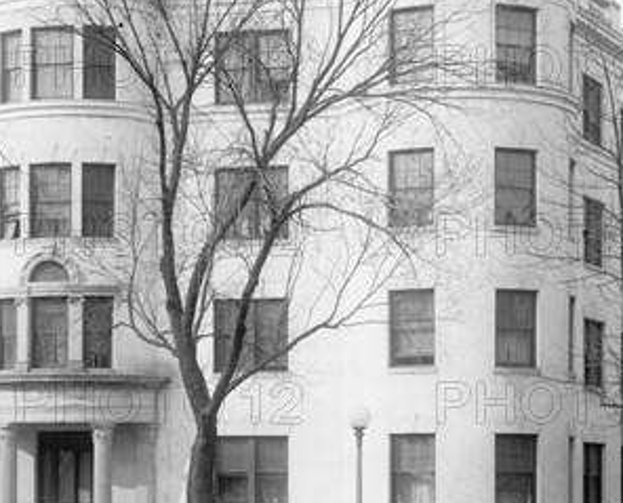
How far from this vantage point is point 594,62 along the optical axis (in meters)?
49.7

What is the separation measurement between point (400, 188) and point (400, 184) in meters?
0.70

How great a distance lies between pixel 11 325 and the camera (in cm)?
4809

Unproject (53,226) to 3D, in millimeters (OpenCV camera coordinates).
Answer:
(-5906, -577, 47504)

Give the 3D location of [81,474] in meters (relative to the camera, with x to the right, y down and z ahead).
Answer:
(-5.43, 5.26, 48.95)

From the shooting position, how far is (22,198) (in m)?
47.8

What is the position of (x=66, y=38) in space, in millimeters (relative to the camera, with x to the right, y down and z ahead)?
(-5659, -4909, 47812)

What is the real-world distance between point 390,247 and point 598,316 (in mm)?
7219

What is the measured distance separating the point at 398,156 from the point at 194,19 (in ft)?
38.3

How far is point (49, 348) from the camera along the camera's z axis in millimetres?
47551

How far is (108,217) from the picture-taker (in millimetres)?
47587

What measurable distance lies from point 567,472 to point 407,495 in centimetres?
389

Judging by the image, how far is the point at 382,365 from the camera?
46.8m

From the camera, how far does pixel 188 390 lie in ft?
115

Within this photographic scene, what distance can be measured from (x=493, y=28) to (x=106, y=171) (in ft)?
30.9

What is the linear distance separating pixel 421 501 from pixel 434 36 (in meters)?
10.2

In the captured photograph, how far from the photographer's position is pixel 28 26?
4771 centimetres

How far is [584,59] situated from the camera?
165 feet
